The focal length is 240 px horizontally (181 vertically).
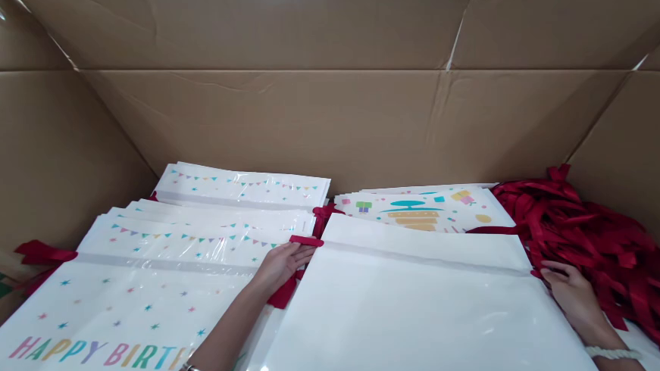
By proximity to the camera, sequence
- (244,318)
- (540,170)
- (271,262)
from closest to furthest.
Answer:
(244,318) < (271,262) < (540,170)

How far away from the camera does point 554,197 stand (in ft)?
1.70

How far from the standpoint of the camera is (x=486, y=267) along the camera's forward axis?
0.40 m

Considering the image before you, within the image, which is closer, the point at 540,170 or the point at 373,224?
the point at 373,224

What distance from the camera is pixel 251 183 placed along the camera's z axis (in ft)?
2.03

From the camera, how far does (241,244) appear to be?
50.0cm

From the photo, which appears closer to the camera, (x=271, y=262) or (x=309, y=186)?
(x=271, y=262)

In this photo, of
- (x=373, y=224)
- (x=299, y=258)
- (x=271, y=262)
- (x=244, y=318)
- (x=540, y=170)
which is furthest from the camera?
(x=540, y=170)

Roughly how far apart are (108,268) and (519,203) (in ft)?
2.74

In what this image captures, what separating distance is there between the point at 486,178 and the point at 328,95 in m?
0.52

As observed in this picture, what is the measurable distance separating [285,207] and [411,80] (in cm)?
45.2

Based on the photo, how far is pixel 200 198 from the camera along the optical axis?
59.6 cm

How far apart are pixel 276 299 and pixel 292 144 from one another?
44.8cm

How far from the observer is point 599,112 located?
0.45m

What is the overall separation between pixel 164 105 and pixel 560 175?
3.196ft

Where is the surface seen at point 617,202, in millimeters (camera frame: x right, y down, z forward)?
(596, 48, 428)

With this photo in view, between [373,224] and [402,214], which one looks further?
[402,214]

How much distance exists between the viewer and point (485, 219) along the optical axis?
53.5 centimetres

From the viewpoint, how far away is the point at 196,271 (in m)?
0.47

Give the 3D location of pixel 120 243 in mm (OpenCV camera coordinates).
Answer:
(-402, 150, 507)

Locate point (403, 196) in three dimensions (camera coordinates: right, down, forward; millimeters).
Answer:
(213, 42, 662)

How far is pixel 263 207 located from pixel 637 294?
27.72 inches

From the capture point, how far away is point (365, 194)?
2.207 feet
